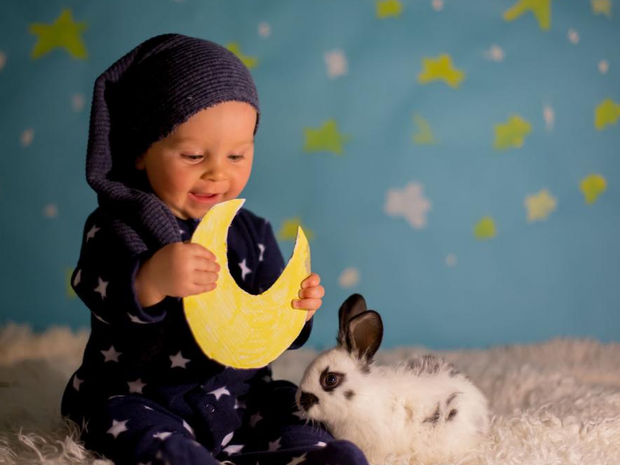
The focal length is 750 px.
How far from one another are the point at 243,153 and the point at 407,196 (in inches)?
37.9

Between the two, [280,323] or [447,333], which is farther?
[447,333]

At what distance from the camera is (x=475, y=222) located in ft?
6.51

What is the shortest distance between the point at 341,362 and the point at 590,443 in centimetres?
39

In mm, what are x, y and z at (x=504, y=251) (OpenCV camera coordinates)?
(513, 50, 1996)

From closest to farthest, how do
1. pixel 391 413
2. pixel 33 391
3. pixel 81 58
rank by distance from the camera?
1. pixel 391 413
2. pixel 33 391
3. pixel 81 58

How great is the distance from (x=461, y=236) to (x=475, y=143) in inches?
9.7

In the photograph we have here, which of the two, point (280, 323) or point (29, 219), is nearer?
point (280, 323)

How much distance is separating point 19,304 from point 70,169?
373 mm

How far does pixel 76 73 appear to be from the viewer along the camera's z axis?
6.05 feet

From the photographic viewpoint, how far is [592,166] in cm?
199

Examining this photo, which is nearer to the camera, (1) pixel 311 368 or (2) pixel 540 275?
(1) pixel 311 368

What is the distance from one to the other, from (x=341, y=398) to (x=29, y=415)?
59 centimetres

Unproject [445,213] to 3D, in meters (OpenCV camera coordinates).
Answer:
(0.35, -0.05, 1.97)

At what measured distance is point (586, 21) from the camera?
195 centimetres

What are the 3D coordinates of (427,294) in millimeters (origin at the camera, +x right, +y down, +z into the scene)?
(311, 164, 1995)

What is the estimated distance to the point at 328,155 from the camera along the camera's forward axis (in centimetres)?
192

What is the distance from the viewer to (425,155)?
194 centimetres

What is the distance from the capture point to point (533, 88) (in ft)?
6.41

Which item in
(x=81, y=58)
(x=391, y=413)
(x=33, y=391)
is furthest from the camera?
(x=81, y=58)

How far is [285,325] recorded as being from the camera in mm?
1006

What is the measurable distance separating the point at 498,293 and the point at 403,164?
430 mm

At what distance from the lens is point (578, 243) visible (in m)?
2.01
